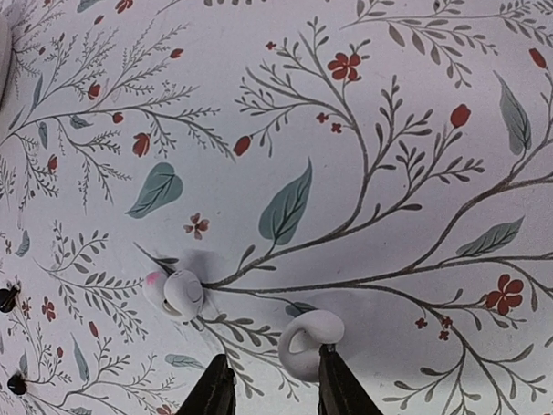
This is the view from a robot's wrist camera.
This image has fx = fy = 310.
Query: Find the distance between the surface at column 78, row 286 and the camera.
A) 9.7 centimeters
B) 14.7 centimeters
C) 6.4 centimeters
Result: B
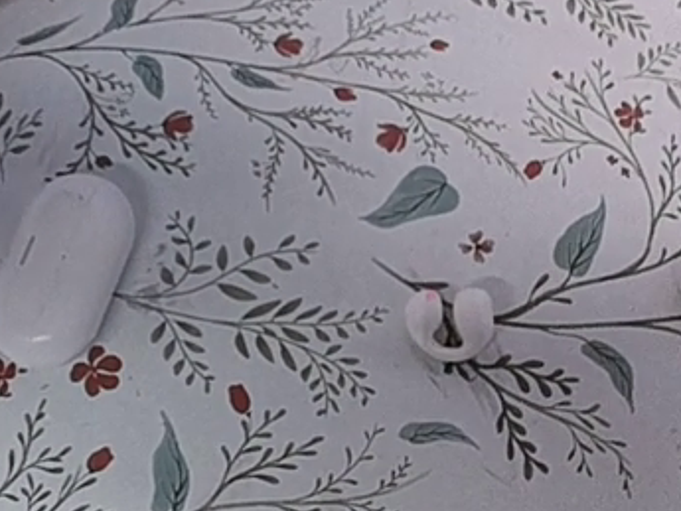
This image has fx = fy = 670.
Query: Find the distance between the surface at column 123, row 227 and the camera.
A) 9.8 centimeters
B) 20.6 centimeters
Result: B
